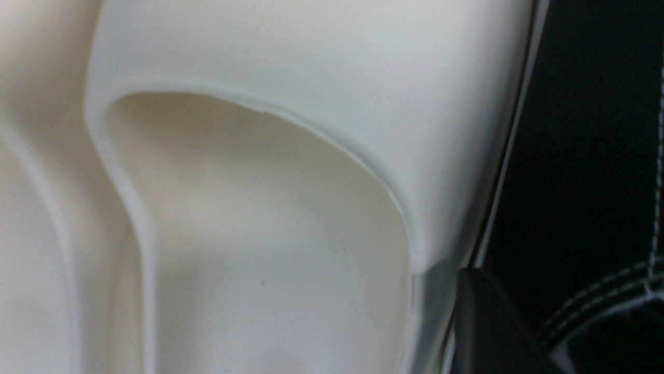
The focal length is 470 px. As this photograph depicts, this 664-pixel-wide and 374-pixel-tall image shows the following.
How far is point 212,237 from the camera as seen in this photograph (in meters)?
0.181

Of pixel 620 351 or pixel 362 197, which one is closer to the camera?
pixel 620 351

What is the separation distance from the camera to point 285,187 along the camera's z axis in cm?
17.4

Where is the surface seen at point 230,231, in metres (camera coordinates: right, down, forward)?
(-0.043, 0.014, 0.179)

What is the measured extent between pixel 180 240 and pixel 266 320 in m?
0.045

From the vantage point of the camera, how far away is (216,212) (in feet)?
0.588

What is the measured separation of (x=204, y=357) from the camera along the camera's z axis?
188 millimetres

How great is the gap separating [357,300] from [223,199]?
0.063 metres

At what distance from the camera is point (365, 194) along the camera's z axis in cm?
16.8

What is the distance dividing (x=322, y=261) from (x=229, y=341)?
5.1 cm

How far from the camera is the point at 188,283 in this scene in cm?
18.5

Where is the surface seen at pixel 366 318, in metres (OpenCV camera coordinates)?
(0.009, 0.045, 0.174)

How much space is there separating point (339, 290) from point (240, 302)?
3.9cm

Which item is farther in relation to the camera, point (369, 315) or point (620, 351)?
point (369, 315)

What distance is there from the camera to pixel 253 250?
0.179m

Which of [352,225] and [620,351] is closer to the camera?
[620,351]

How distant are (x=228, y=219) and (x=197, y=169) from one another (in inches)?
0.88

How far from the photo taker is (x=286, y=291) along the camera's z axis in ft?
0.586

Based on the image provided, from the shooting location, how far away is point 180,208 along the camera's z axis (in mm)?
180

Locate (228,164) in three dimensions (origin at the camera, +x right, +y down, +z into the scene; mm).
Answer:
(-43, -12, 178)
